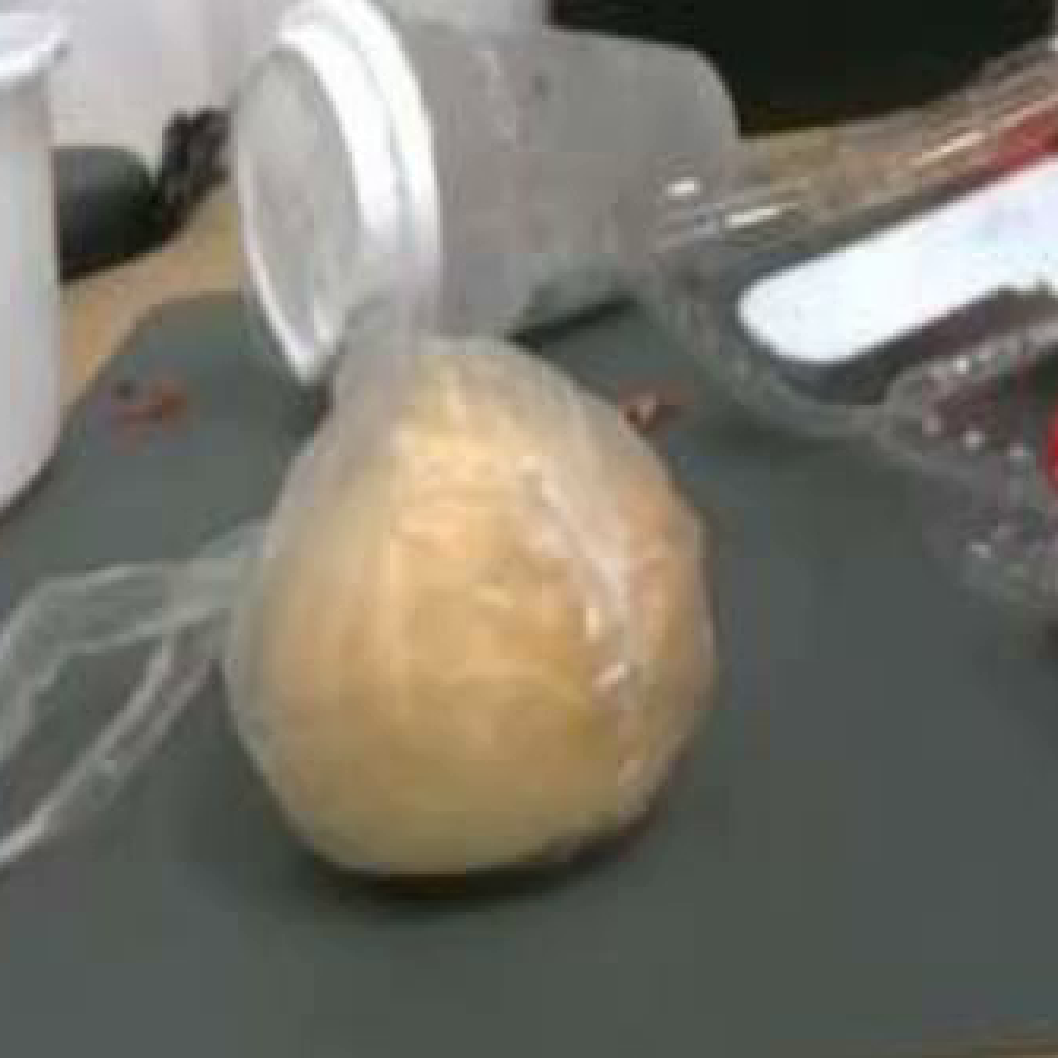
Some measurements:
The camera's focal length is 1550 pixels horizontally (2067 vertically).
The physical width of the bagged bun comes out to 0.075 meters.
